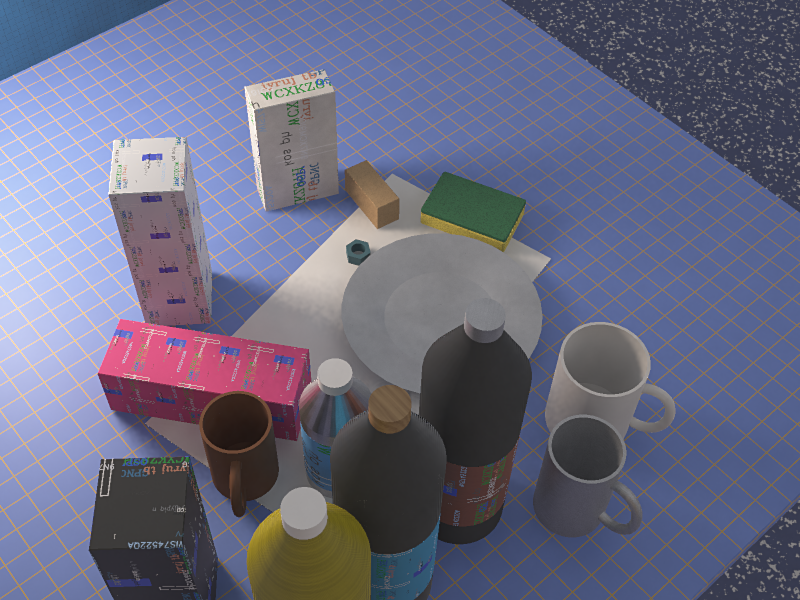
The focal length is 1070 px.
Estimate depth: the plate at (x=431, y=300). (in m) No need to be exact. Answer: 1.18 meters
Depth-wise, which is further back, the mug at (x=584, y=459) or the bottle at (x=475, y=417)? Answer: the mug
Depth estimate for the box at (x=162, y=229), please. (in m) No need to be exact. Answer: 1.03 meters
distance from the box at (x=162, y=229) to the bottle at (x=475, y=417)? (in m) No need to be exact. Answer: 0.39 meters
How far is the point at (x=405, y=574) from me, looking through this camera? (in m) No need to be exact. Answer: 0.88 meters
